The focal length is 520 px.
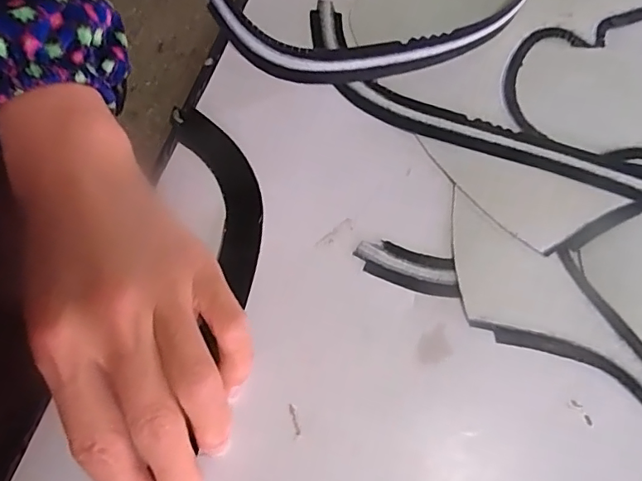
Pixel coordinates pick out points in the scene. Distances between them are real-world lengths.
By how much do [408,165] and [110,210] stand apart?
142mm

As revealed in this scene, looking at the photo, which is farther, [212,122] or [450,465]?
[212,122]

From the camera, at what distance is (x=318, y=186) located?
0.256m

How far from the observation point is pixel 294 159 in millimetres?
260

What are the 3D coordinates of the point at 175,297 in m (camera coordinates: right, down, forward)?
(-0.054, 0.020, 0.193)

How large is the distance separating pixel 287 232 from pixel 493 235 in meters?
0.098

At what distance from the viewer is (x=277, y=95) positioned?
270 mm

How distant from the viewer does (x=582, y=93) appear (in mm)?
266

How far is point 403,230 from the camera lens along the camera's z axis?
25.0 centimetres

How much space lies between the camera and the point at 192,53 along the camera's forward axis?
1.226 m

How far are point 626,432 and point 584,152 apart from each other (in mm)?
127

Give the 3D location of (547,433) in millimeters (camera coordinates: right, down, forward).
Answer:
(95, 80, 227)

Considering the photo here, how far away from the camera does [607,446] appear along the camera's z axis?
0.226 metres

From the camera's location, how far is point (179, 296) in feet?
0.638

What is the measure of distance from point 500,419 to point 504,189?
0.104 m

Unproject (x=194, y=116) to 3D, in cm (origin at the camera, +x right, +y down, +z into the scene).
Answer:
(-6.6, -6.5, 26.1)

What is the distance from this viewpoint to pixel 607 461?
0.225m

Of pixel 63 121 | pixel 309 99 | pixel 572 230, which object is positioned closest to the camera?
pixel 63 121

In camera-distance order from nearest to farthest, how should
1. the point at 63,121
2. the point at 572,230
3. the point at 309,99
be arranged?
the point at 63,121
the point at 572,230
the point at 309,99

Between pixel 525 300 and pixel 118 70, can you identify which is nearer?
pixel 525 300

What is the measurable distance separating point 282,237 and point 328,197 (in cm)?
3.0

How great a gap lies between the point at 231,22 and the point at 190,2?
3.866 ft

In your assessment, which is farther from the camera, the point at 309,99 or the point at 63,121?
the point at 309,99
